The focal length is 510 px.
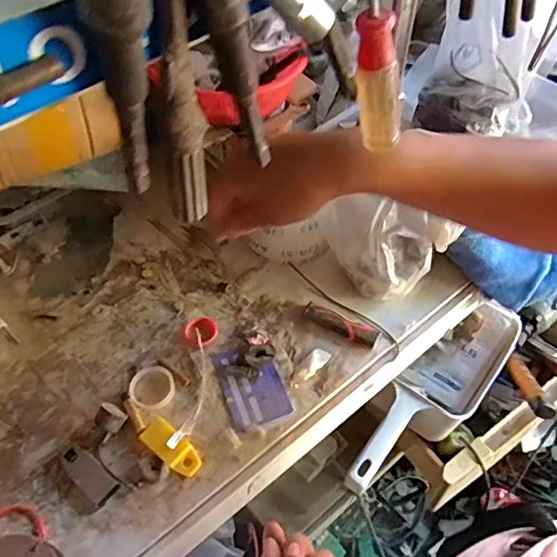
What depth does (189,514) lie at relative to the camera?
16.71 inches

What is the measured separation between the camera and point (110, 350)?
20.45 inches

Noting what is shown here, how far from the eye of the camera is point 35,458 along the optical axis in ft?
1.485

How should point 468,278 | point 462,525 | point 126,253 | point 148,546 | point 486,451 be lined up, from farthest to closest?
point 462,525 > point 486,451 > point 126,253 > point 468,278 > point 148,546

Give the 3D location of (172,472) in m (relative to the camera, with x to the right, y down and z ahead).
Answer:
(-0.091, 0.165, 0.436)

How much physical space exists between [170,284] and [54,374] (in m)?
0.147

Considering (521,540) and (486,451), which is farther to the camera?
(486,451)

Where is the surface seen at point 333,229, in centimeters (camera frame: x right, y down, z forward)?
(5.7, -5.1, 53.2)

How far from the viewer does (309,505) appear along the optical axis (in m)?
0.795

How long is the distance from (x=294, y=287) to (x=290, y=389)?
117 millimetres

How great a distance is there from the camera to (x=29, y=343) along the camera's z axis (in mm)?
532

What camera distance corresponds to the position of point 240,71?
139 millimetres

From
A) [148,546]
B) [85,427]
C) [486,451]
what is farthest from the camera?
[486,451]

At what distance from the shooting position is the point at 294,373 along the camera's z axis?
0.489 meters

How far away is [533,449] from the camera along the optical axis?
121.7 cm

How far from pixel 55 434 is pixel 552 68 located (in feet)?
2.322

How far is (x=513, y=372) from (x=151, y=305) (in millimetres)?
519

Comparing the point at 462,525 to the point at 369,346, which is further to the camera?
the point at 462,525

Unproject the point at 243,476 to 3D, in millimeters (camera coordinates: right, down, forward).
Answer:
(-30, 170, 441)

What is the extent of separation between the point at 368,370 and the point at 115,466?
0.243 meters

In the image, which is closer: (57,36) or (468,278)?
(57,36)

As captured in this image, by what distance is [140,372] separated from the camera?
488mm

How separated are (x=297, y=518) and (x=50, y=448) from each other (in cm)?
45.8
